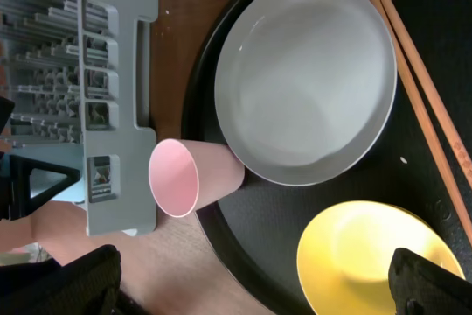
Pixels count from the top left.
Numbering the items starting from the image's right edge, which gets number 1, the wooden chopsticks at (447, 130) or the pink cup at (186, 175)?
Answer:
The wooden chopsticks.
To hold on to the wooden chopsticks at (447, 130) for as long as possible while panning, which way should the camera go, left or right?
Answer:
Right.
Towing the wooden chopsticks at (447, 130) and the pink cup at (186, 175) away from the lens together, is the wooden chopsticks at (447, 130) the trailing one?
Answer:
Yes.
